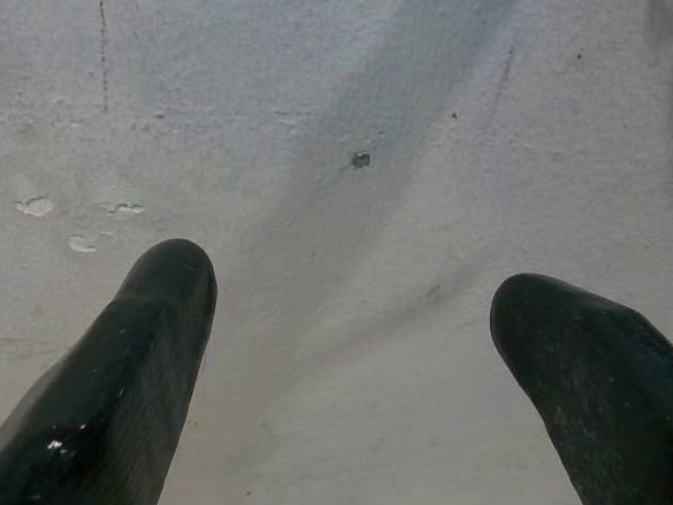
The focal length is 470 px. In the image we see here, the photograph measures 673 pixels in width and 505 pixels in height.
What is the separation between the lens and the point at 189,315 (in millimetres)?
83

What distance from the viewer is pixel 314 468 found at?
325mm

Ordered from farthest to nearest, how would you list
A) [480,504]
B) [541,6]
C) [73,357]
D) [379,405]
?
[480,504]
[379,405]
[541,6]
[73,357]

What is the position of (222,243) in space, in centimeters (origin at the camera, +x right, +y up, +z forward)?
(-5.5, 0.4, 22.3)

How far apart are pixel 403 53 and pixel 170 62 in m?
0.09

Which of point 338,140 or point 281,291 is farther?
point 281,291

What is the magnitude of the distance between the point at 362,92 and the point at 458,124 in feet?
0.14

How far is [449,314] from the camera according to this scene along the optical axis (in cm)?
25.2

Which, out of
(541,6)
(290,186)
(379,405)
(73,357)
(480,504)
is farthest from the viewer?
(480,504)

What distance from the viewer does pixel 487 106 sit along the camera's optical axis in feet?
0.63

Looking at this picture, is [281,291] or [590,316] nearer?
[590,316]

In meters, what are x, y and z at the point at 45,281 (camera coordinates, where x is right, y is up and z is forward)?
(-0.146, -0.014, 0.230)

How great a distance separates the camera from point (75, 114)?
0.19 m

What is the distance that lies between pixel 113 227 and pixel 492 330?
18.0 cm

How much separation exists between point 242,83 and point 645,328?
16.2 cm

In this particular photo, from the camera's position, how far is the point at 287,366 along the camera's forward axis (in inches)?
10.56

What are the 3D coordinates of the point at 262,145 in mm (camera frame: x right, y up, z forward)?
(-32, 46, 199)

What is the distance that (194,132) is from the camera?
19.5 cm

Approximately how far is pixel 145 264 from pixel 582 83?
18.2 centimetres

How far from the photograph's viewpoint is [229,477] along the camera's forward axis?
325 mm

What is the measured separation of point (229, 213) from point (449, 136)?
0.339ft

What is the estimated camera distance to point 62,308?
0.24 meters

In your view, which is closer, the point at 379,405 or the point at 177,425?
the point at 177,425
